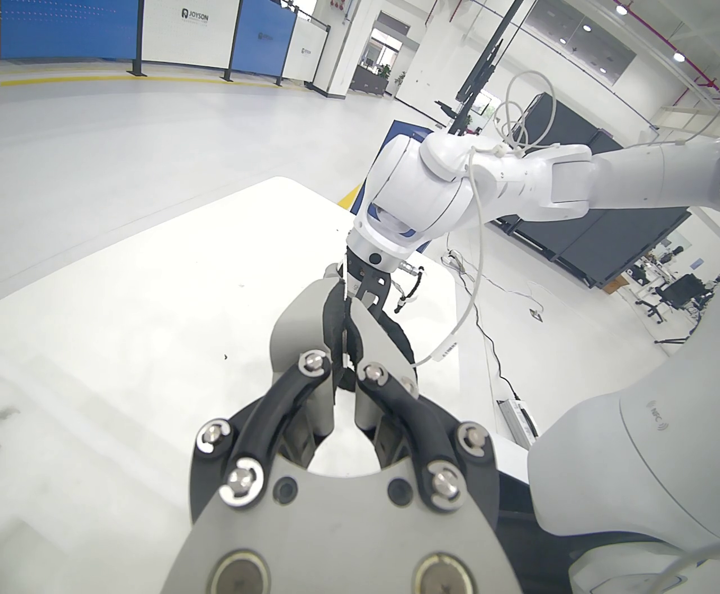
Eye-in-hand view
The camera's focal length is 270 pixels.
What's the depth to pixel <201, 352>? About 0.328 meters
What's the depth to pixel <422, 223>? About 0.287 meters
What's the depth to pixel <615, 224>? About 3.345 meters
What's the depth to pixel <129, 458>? About 0.230 meters
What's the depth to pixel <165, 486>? About 0.227 meters
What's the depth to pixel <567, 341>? About 2.323 meters
